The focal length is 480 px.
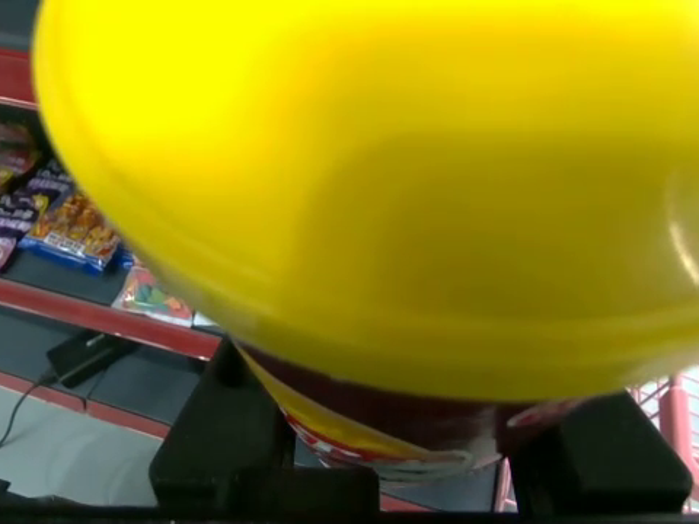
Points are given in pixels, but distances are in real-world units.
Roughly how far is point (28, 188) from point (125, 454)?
23.21 inches

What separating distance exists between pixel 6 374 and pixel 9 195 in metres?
0.453

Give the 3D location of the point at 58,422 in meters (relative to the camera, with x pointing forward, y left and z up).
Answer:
(1.073, 0.655, -0.363)

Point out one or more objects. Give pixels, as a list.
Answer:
- yellow-lidded can (441, 173)

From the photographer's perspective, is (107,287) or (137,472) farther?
(137,472)

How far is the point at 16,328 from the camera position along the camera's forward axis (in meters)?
1.118

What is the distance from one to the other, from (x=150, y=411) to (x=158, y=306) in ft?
1.472

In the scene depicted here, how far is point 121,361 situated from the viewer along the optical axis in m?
1.098

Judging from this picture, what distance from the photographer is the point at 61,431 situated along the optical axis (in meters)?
1.066

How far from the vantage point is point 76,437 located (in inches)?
41.72

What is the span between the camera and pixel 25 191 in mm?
853

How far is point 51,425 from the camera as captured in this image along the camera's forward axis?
3.519 ft

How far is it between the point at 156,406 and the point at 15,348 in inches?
14.49

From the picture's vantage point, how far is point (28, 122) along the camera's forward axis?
0.918 meters

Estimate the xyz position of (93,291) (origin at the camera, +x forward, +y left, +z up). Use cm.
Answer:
(72.6, 38.9, -4.6)

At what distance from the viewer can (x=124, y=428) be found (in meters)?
1.063
